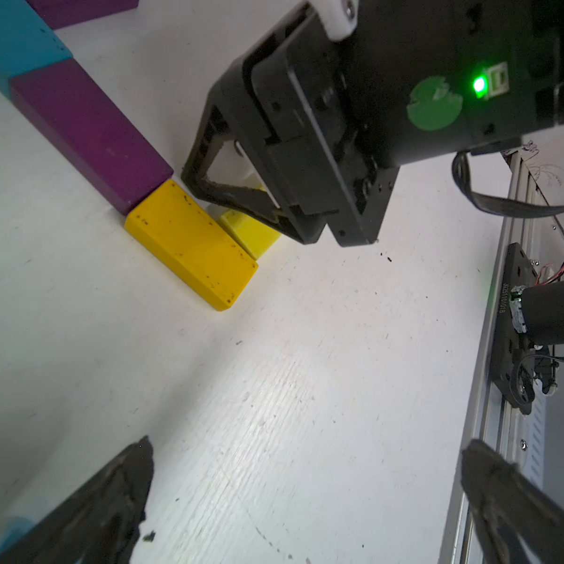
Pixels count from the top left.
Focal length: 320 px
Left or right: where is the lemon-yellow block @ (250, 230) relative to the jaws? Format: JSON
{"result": "left"}
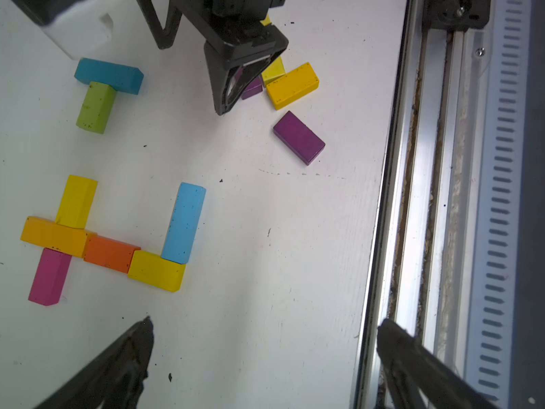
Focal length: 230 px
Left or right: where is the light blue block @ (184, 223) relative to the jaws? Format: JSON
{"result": "left"}
